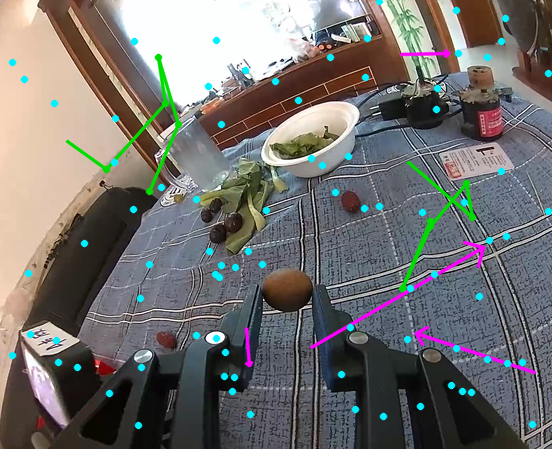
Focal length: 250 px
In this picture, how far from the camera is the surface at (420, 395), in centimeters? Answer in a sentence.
I'd estimate 5.1 cm.
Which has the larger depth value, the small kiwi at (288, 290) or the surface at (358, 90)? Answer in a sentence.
The surface at (358, 90) is farther.
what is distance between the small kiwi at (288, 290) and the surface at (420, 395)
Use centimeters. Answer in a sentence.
It comes to 7.7 cm.
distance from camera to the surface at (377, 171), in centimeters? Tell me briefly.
Depth: 26.7 cm.
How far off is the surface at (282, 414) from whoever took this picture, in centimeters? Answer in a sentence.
The camera is 13.7 cm from the surface at (282, 414).
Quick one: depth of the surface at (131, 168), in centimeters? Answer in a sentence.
The camera is 146.8 cm from the surface at (131, 168).
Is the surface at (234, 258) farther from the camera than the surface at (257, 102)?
No.
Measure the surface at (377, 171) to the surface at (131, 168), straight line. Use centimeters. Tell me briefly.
Somewhere around 168.3 cm.
